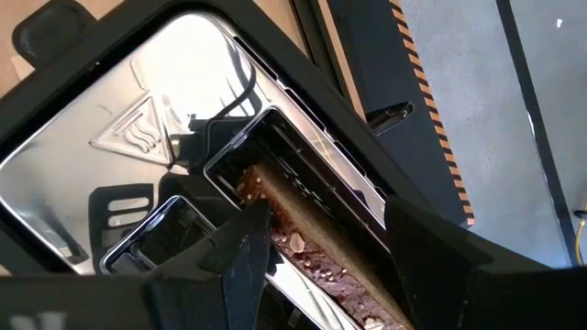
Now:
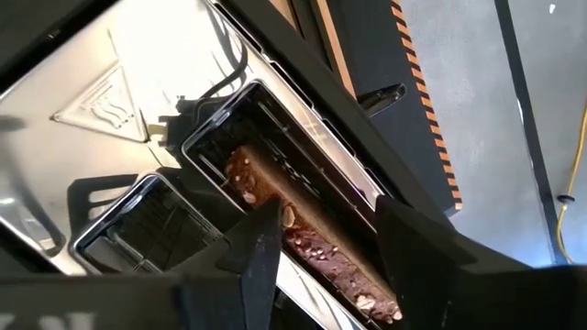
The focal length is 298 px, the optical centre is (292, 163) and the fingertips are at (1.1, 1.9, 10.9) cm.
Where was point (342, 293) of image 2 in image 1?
[350, 314]
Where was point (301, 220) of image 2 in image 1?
[311, 243]
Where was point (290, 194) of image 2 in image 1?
[300, 213]
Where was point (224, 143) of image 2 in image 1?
[240, 164]
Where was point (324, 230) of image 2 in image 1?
[333, 250]
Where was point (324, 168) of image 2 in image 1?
[335, 186]
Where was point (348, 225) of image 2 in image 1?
[359, 240]
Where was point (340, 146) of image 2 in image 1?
[349, 163]
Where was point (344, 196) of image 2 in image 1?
[355, 214]
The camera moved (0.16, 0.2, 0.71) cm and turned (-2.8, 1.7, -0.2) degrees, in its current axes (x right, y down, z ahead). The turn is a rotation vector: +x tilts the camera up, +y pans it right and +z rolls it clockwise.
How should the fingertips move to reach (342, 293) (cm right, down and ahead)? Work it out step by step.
Match in image 1: (350, 314)
Lens distortion: small
Without the rotation = (350, 314) rotated by (2.8, -1.7, 0.2) degrees = (339, 296)
Parallax in x = 339 - 342 = -3 px, too small to triangulate
Depth by eye: about 11.0 cm
Right of the camera = (x - centre x) * depth / focal length = (342 - 292) * 11.0 / 298 = 1.8 cm
Down from the camera = (y - centre y) * depth / focal length = (293 - 163) * 11.0 / 298 = 4.8 cm
Offset = (right, down, depth) - fingertips = (1.8, 4.8, 11.0) - (1.1, 1.9, 10.9) = (0.7, 2.9, 0.1) cm
If I closed now, would that point be between the fingertips? no
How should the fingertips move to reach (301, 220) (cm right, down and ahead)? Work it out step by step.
Match in image 1: (311, 243)
Lens distortion: small
Without the rotation = (311, 243) rotated by (2.8, -1.7, 0.2) degrees = (302, 228)
Parallax in y = 228 - 220 = 8 px, too small to triangulate
Depth by eye: about 10.2 cm
Right of the camera = (x - centre x) * depth / focal length = (301 - 292) * 10.2 / 298 = 0.3 cm
Down from the camera = (y - centre y) * depth / focal length = (220 - 163) * 10.2 / 298 = 2.0 cm
Offset = (right, down, depth) - fingertips = (0.3, 2.0, 10.2) - (1.1, 1.9, 10.9) = (-0.8, 0.1, -0.7) cm
If I closed now, would that point be between the fingertips? yes
